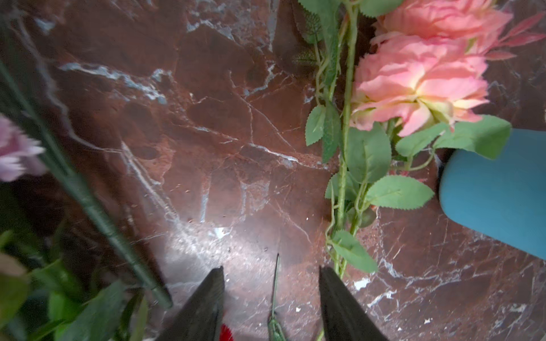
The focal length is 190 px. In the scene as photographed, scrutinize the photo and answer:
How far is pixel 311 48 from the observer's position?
14.0 cm

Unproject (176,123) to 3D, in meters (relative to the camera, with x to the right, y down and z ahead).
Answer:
(-0.066, -0.030, 0.131)

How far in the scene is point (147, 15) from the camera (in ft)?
0.370

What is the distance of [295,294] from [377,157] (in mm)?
150

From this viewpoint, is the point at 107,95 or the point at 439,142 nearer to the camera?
the point at 107,95

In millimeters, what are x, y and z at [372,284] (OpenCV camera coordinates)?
(118, 127, 224)

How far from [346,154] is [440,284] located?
258mm

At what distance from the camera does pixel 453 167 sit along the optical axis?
18.8cm

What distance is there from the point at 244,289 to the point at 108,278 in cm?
10.8

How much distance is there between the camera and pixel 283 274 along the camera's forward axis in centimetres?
18.7

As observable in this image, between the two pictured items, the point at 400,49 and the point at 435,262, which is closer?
the point at 400,49

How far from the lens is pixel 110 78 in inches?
4.55

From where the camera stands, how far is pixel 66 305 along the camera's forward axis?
0.354 feet

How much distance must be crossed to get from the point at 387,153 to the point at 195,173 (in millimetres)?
139

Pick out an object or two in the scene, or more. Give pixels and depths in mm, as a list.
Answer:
- blue vase (496,191): 160 mm
- marble desk (207,132): 137 mm

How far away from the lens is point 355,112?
127mm

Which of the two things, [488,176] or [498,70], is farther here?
[498,70]

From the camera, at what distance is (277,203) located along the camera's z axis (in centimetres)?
16.5
